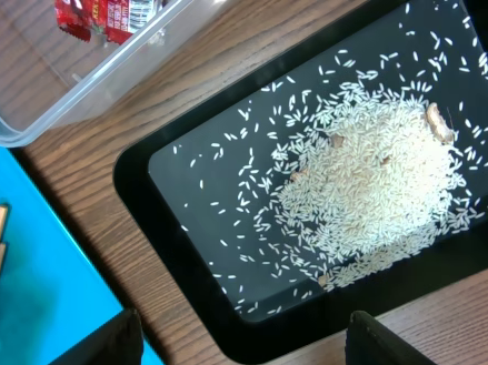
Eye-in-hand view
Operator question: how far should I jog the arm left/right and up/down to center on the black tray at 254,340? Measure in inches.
right by 0 inches; down by 6 inches
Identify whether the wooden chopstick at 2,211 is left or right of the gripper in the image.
left
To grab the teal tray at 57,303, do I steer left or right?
left
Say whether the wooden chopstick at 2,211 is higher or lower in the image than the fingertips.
higher
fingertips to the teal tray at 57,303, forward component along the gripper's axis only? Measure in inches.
7 inches
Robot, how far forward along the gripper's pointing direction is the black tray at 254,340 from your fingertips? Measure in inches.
6 inches
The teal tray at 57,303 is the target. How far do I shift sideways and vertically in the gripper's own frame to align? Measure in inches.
left by 7 inches; down by 6 inches
